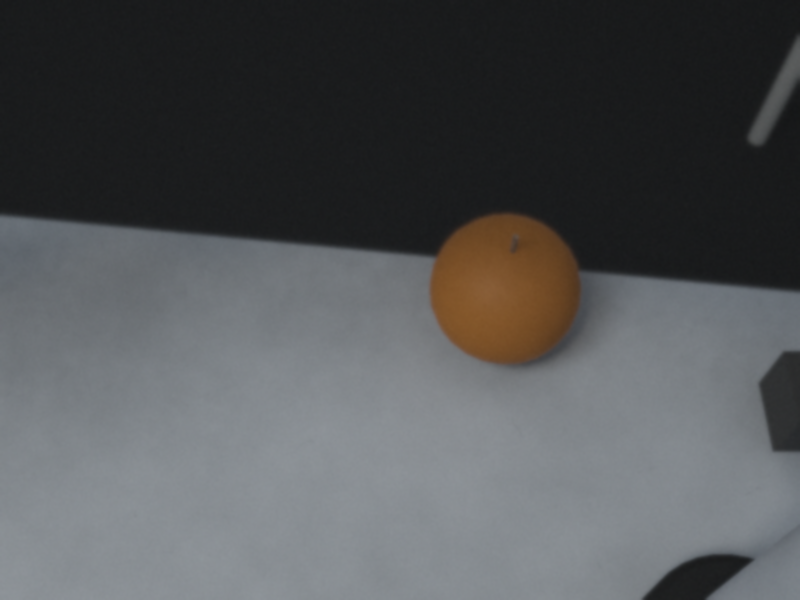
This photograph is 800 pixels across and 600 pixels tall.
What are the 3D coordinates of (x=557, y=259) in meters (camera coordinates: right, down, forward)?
(0.064, -0.017, 0.386)

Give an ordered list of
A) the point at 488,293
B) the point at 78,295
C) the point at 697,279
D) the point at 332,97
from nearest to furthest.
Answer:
the point at 488,293
the point at 78,295
the point at 697,279
the point at 332,97

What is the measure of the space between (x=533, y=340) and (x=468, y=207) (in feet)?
3.548

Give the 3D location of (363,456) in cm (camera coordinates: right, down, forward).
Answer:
(-1.5, 6.6, 40.0)

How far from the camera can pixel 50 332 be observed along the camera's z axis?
1.403 ft

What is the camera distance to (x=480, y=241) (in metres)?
0.386

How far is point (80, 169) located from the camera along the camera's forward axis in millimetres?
1480

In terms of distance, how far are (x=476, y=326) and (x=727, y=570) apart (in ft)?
0.428

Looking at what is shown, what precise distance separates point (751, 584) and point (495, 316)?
0.145 m

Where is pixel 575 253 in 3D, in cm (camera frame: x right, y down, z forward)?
(26.3, -7.0, 141.3)

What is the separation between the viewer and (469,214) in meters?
1.447

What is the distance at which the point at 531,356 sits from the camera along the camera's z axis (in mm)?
395

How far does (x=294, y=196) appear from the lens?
1459 millimetres

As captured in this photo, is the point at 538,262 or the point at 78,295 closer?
the point at 538,262

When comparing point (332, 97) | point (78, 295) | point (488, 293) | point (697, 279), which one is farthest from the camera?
point (332, 97)

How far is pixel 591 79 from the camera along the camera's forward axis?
1.594 m

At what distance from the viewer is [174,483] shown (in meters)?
0.392

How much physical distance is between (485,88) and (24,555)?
1320mm

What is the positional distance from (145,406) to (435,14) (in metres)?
1.384

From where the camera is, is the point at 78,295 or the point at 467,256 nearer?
the point at 467,256

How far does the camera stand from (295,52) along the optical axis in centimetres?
161.6

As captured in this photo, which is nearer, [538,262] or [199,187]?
[538,262]

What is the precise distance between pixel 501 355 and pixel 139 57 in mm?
1378
